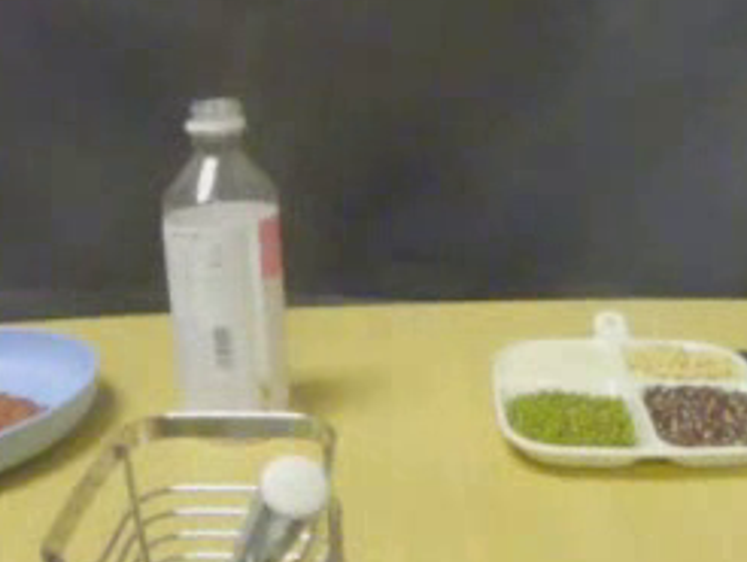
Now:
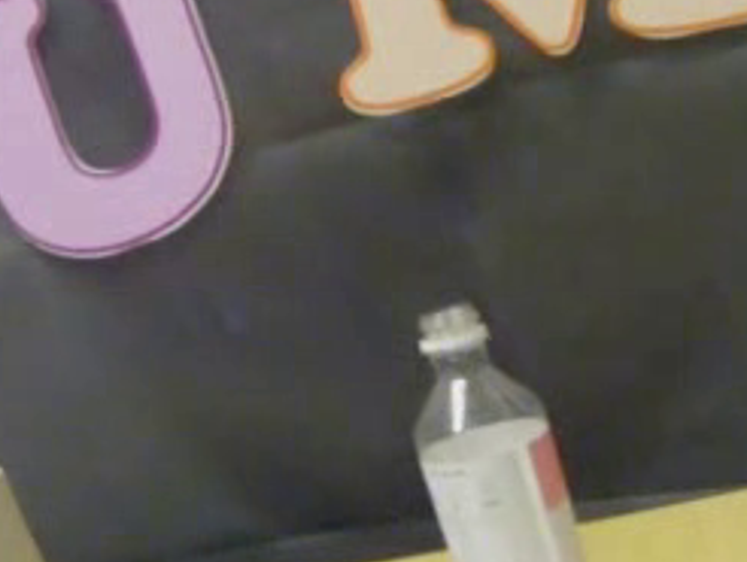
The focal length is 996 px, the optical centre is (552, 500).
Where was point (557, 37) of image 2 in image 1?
out of view
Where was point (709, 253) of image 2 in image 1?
[444, 99]
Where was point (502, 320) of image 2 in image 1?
[257, 118]
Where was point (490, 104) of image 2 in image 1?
out of view
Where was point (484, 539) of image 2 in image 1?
[203, 295]
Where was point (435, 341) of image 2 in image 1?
[199, 123]
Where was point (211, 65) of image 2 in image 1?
out of view
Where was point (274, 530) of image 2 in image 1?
out of view
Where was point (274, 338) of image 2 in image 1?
[32, 110]
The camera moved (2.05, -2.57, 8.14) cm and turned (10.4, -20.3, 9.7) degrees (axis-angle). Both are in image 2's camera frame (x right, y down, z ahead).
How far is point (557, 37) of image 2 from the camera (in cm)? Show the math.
In image 1: out of view, so can't triangulate
Depth ≈ 66.0 cm
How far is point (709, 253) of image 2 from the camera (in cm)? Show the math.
In image 1: (444, 99)
Lens distortion: too large to triangulate
Depth ≈ 70.2 cm
